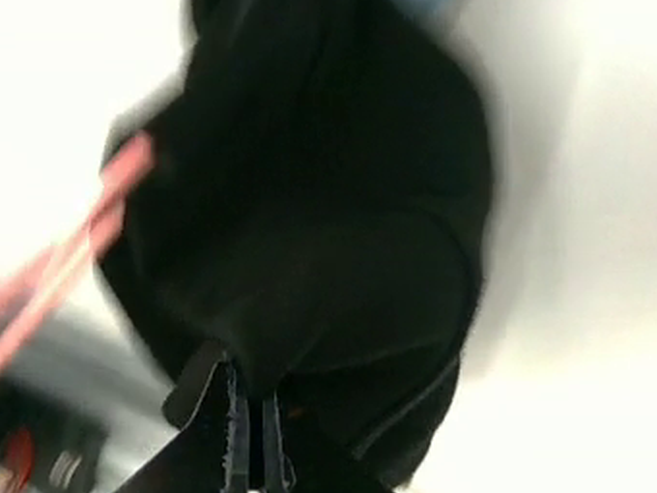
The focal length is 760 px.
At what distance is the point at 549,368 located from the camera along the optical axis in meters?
0.34

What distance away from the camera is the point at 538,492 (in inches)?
13.28

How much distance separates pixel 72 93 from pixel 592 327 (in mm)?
349

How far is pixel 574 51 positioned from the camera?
346mm

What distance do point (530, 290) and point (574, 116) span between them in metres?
0.08

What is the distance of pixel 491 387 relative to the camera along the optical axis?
0.35 m

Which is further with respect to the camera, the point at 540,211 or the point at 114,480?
the point at 114,480

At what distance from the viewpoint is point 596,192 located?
0.34 metres

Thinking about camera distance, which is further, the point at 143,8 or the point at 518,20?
the point at 143,8

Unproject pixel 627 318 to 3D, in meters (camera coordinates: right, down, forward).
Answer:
(0.125, 0.030, 0.327)

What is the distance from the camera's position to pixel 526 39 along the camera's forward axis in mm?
356

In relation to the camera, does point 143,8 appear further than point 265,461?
Yes

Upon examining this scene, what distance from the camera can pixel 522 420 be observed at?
0.34m

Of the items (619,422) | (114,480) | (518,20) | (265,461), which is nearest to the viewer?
(265,461)

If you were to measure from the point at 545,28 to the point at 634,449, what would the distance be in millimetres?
188

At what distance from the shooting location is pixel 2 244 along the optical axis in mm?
511

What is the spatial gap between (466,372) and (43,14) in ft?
1.21

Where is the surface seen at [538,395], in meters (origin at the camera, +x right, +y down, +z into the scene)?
(0.093, 0.066, 0.341)

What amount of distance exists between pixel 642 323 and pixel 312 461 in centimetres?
26.4

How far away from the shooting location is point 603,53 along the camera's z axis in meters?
0.34

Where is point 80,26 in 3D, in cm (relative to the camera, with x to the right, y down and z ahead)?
(-16.3, -14.4, 49.0)

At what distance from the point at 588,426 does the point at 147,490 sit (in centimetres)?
28.3

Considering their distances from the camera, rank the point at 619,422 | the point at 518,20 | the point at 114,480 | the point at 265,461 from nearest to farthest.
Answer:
the point at 265,461
the point at 619,422
the point at 518,20
the point at 114,480
